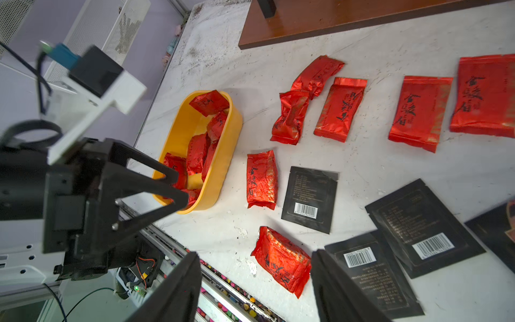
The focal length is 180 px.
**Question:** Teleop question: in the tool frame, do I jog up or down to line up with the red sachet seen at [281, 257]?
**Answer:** down

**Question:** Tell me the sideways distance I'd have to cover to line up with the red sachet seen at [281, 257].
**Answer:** right: 4.0 centimetres

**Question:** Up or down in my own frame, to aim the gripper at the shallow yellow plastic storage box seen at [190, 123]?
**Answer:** down

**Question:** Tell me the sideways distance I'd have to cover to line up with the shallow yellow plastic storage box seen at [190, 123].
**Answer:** left: 16.4 centimetres

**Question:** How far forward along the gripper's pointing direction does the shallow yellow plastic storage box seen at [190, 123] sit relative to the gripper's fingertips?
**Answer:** 37.9 centimetres

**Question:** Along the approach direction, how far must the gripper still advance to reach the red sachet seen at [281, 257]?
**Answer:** 11.8 centimetres

